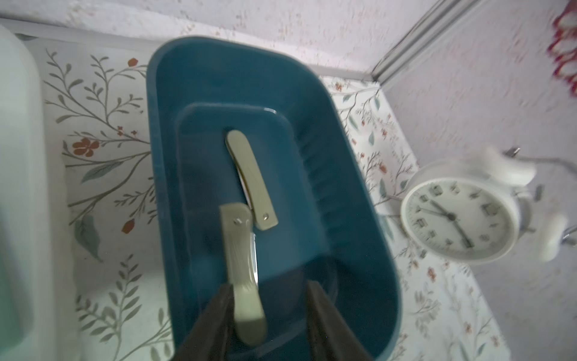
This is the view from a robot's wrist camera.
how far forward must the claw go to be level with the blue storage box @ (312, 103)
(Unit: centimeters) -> 16.0 cm
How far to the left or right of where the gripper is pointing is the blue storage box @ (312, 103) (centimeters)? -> right: 3.9 cm
